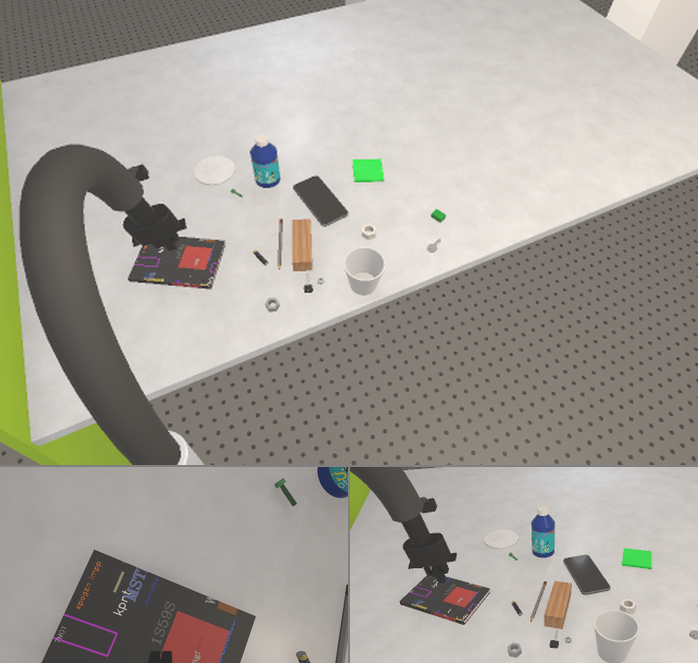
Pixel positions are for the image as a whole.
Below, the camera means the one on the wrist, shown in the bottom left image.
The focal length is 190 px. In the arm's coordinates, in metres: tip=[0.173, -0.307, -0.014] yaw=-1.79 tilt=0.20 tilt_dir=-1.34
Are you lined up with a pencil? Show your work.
Pencil: at (343, 632)
Spot straight below the gripper: (156, 642)
Gap right in the picture ≈ 0.226 m
Gap up in the picture ≈ -0.008 m (measured in the arm's xy plane; from this camera angle, the point appears above the landing spot)
Picture right, in the arm's axes = (cos(yaw), sin(yaw)) = (cos(-1.79), sin(-1.79)) = (-0.217, -0.976)
Picture up, in the arm's axes = (-sin(yaw), cos(yaw)) = (0.976, -0.217)
Move = gap right × picture right + gap up × picture up = 0.226 × (-0.217, -0.976) + (-0.008) × (0.976, -0.217) = (-0.057, -0.219) m
Goal = tip + move = (0.173, -0.307) + (-0.057, -0.219) = (0.116, -0.526) m
Distance to move = √((-0.057)² + (-0.219)²) = 0.226 m
Lined up (within 0.02 m)? 0.226 ≥ 0.02, so no
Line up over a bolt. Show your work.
Bolt: at (285, 491)
Spot straight below the gripper: (156, 642)
Gap right in the picture ≈ 0.156 m
Gap up in the picture ≈ 0.162 m
Picture right, in the arm's axes = (cos(yaw), sin(yaw)) = (cos(-1.79), sin(-1.79)) = (-0.217, -0.976)
Picture up, in the arm's axes = (-sin(yaw), cos(yaw)) = (0.976, -0.217)
Move = gap right × picture right + gap up × picture up = 0.156 × (-0.217, -0.976) + 0.162 × (0.976, -0.217) = (0.124, -0.187) m
Goal = tip + move = (0.173, -0.307) + (0.124, -0.187) = (0.297, -0.494) m
Distance to move = √(0.124² + (-0.187)²) = 0.224 m
Lined up to begin with (within 0.02 m)? 0.224 ≥ 0.02, so no
